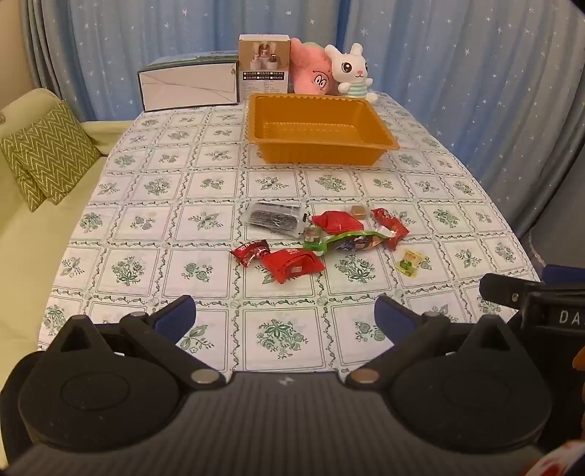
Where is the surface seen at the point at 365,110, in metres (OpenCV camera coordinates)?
(0.180, -0.273, 0.552)

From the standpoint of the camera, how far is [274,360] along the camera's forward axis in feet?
0.860

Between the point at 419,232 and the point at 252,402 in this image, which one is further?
the point at 419,232

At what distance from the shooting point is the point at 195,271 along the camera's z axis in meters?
0.328

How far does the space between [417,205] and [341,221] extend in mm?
185

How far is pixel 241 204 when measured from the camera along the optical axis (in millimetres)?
413

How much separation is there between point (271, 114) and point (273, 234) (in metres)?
0.330

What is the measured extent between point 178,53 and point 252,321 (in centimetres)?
103.7

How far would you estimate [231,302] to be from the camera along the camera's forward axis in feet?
0.995

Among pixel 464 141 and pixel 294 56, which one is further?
pixel 464 141

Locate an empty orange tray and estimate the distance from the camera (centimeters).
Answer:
[322, 145], 44.3 centimeters

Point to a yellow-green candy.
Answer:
(412,262)

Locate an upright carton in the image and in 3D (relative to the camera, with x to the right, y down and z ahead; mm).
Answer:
[264,70], at (-55, -421, 623)

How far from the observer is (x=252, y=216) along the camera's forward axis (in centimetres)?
37.3

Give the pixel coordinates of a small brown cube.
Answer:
[357,211]

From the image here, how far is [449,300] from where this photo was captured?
311mm

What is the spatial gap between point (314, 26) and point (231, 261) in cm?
79.1

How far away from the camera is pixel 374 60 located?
761mm

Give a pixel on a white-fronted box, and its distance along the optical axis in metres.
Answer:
(188, 86), 0.610 metres

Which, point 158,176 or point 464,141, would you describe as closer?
point 158,176

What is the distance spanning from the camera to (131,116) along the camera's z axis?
3.559 ft

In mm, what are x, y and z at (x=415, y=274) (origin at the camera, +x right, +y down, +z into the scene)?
(177, 59, 340)

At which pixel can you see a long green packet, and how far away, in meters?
(342, 242), 0.338 meters
